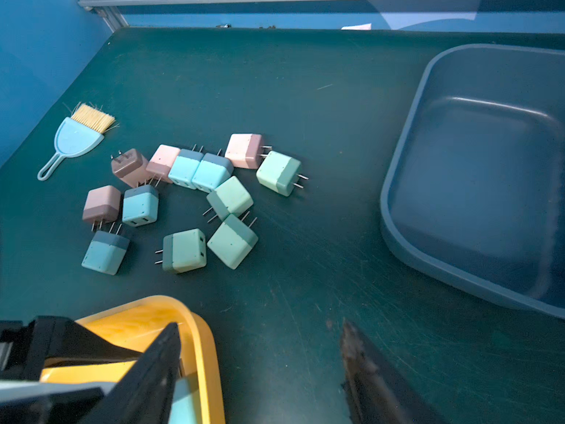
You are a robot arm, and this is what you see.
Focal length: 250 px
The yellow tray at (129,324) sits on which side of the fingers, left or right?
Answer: left
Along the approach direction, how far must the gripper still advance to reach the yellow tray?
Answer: 0.115m
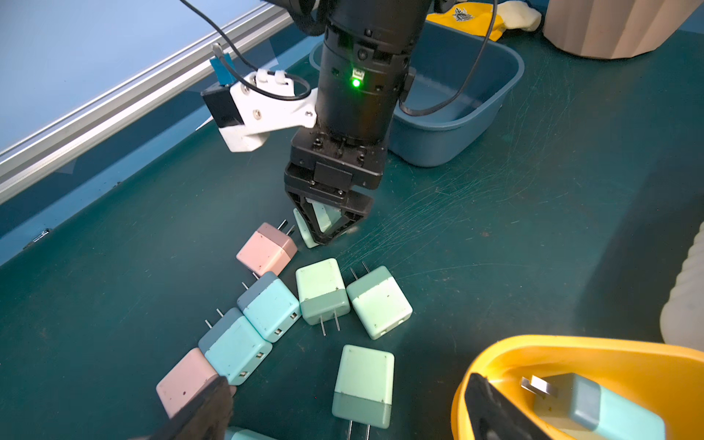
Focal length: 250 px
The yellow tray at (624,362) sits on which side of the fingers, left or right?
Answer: right
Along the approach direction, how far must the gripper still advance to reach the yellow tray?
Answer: 0.032m
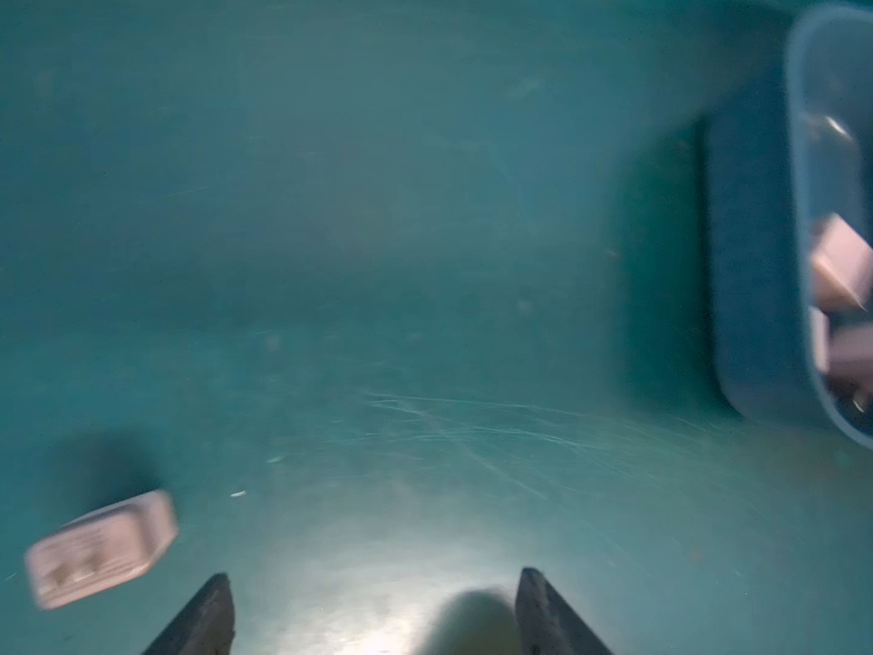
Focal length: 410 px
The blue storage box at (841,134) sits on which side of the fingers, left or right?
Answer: right
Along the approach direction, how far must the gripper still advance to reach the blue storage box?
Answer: 0.270m
